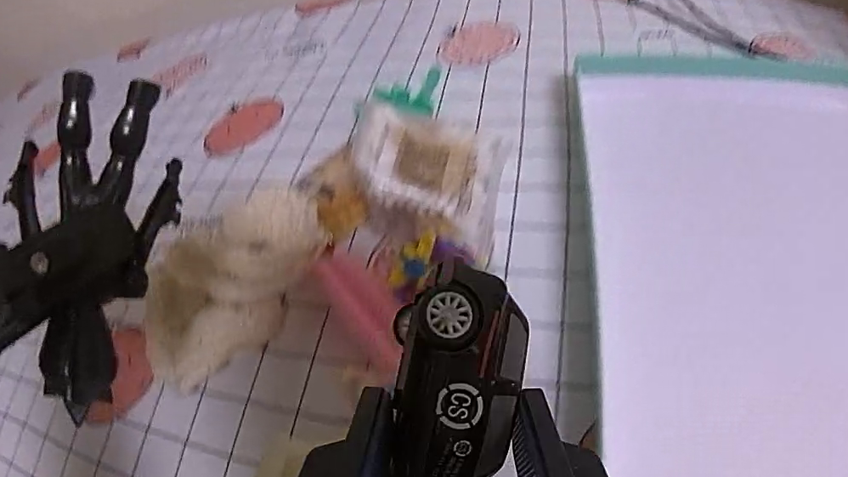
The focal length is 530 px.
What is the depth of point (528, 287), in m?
0.27
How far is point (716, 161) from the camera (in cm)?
29.4
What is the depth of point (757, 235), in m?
0.26
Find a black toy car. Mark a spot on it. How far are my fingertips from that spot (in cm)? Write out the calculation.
Where the fingertips would meet: at (448, 408), depth ≈ 12.9 cm
Black toy car: at (462, 332), depth ≈ 10.7 cm
Ahead = object depth - fingertip depth = 10.7 - 12.9 = -2.2 cm
Right of the fingertips ≈ 0.3 cm
Down from the fingertips ≈ -2.3 cm
Straight-line distance = sqrt(ahead^2 + right^2 + down^2) = sqrt((-2.2)^2 + 0.3^2 + (-2.3)^2) = 3.2 cm
